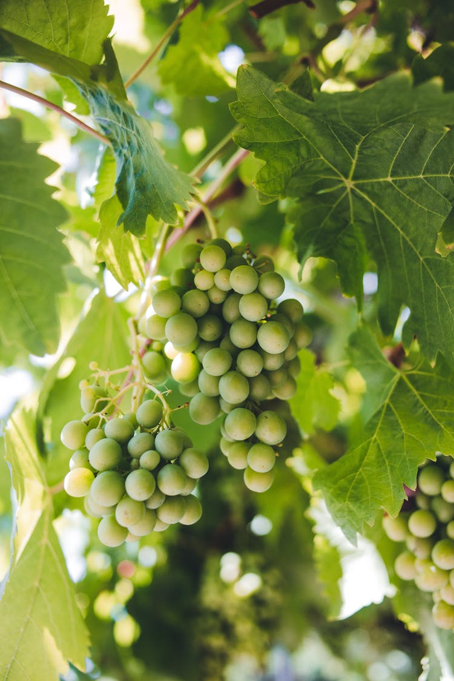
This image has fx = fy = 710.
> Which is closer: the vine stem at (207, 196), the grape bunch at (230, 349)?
grape bunch
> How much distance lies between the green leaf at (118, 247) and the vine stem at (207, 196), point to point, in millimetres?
89
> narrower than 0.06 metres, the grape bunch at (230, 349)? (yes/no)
no
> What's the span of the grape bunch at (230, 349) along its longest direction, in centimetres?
13.6
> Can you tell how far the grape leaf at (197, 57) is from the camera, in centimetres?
55.1
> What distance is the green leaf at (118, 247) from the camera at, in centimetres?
40.4
